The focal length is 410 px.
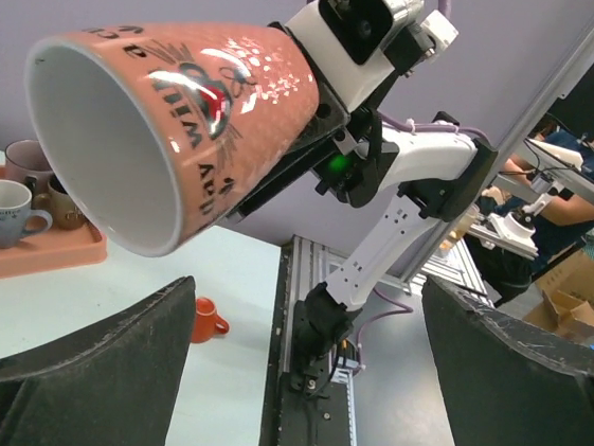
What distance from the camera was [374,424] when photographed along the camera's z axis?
672 mm

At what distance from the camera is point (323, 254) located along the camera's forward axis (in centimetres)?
97.7

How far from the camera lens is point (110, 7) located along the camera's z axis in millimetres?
731

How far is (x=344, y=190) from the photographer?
357mm

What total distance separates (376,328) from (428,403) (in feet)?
0.57

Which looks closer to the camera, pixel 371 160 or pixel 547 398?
pixel 547 398

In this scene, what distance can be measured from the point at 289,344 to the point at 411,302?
1.246ft

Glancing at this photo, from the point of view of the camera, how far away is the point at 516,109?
784mm

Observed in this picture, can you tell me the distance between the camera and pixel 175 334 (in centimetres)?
12.6

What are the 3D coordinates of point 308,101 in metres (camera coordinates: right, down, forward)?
(0.005, -0.054, 0.183)

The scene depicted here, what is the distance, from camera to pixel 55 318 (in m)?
0.61

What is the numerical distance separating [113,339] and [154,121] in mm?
54

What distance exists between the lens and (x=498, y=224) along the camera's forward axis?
145.6cm

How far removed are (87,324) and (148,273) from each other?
143 millimetres

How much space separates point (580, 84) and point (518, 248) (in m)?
0.67

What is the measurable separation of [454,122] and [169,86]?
1.683 ft

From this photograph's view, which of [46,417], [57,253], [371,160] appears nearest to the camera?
[46,417]

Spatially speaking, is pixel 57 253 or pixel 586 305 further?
pixel 586 305

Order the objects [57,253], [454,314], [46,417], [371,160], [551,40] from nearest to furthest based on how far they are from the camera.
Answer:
[46,417]
[454,314]
[371,160]
[57,253]
[551,40]

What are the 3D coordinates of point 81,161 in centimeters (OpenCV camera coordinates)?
(-7.4, -2.1, 14.5)

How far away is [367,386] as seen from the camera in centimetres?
72.8

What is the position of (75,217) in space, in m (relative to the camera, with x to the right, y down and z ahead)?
(-0.375, -0.009, 0.715)

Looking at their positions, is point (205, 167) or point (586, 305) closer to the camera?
point (205, 167)
